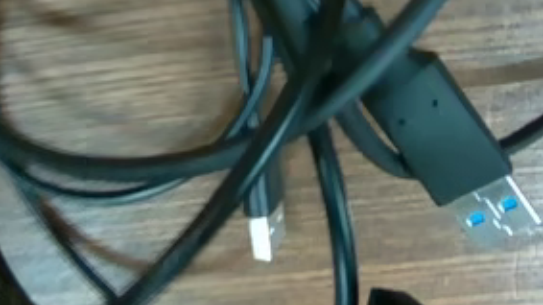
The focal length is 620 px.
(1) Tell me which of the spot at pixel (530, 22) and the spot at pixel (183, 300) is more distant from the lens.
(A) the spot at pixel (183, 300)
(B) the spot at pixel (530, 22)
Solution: A
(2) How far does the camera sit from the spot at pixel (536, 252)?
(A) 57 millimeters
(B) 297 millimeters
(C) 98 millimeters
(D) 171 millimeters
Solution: D
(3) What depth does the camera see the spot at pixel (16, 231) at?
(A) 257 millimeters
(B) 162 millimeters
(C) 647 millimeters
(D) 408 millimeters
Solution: B
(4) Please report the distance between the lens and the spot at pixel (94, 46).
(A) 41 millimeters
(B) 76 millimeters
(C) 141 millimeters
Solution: C
